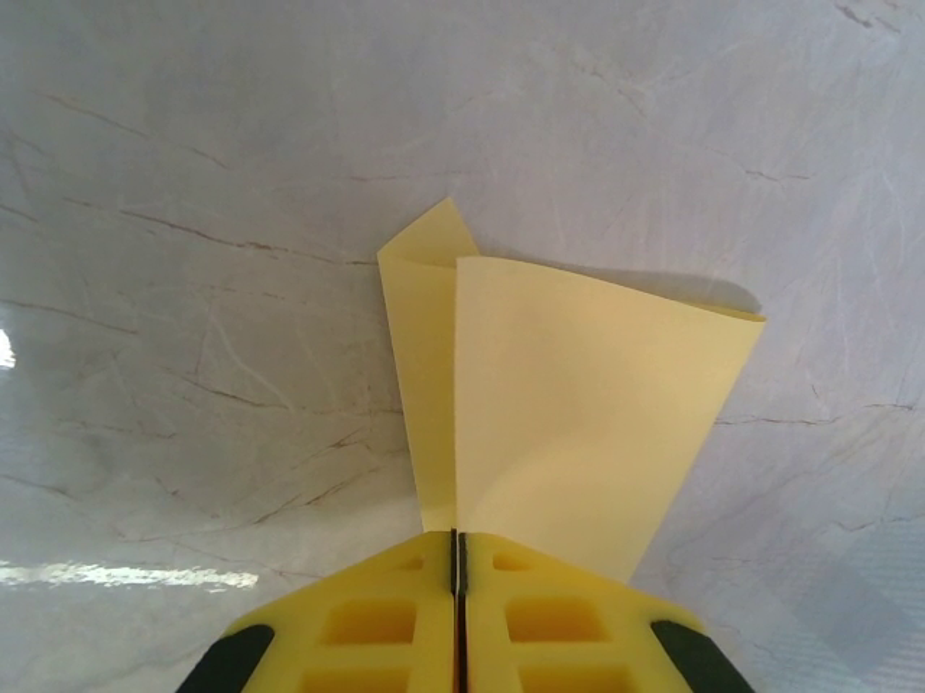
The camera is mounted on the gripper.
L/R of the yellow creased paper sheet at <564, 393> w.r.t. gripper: Right
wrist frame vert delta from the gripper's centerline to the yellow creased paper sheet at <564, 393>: Up by 0.02 metres
